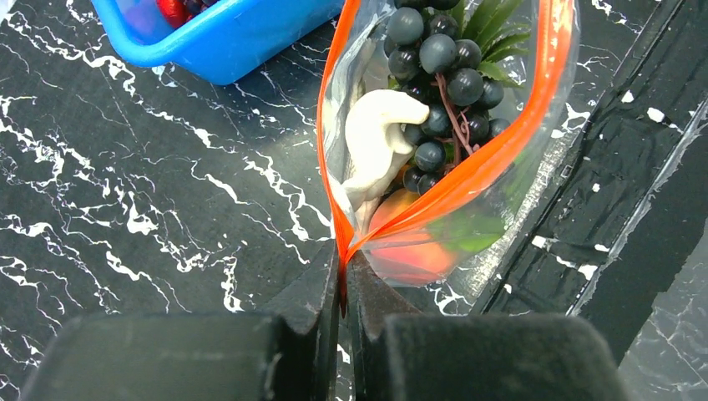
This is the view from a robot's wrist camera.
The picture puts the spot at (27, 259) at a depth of forty-three centimetres.
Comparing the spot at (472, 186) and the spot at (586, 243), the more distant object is the spot at (586, 243).
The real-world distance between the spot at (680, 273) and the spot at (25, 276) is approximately sixty-nine centimetres.
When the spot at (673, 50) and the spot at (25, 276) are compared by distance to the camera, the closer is the spot at (673, 50).
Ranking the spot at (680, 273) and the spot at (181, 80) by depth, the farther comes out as the spot at (181, 80).
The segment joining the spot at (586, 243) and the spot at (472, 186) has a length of twenty-eight centimetres.
